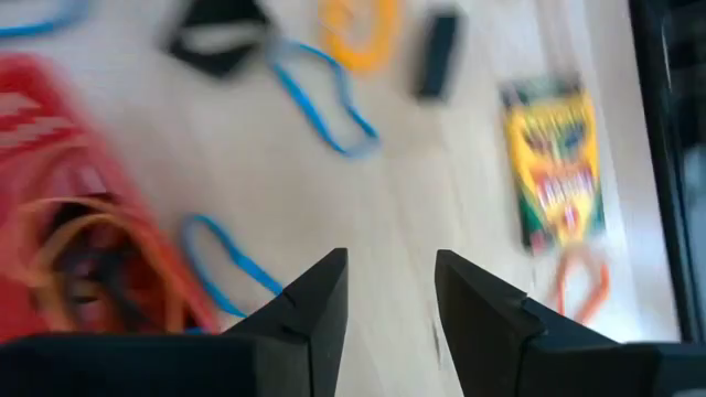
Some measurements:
From the lens, the red basket at (50, 210) is about 148 millimeters away.
The camera sees the yellow-and-green crayon box at (552, 165) at a depth of 242 millimeters.
The distance of the dark clip at (435, 50) from the yellow-and-green crayon box at (552, 165) is about 114 millimeters.
From the lens, the dark clip at (435, 50) is about 207 millimeters away.
Looking through the camera, the spot at pixel (605, 110) is about 270 millimeters away.
The spot at pixel (63, 20) is at a depth of 162 millimeters.
Measured from the camera, the spot at pixel (201, 168) is 185 millimeters away.
Weighing the spot at pixel (685, 47) against the spot at pixel (586, 354) for camera distance, the nearer is the spot at pixel (586, 354).
